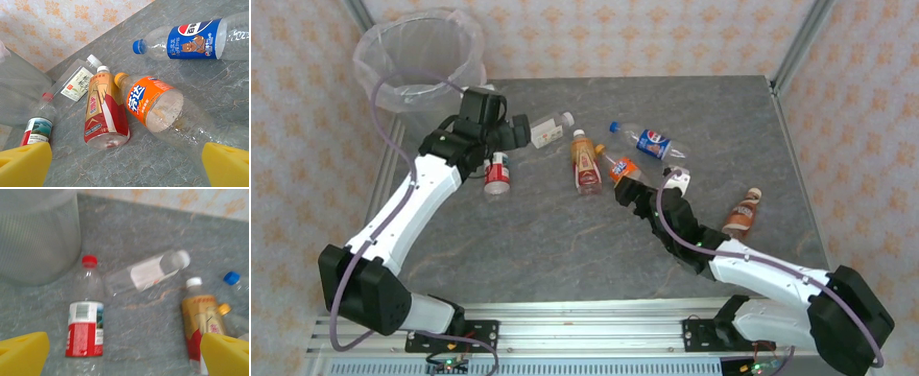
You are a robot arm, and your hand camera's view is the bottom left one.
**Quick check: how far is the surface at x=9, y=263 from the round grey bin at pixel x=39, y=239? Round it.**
6 cm

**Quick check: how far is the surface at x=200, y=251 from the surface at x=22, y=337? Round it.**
44 cm

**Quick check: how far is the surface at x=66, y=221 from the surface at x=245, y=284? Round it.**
39 cm

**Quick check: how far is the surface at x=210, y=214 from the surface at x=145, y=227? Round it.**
22 cm

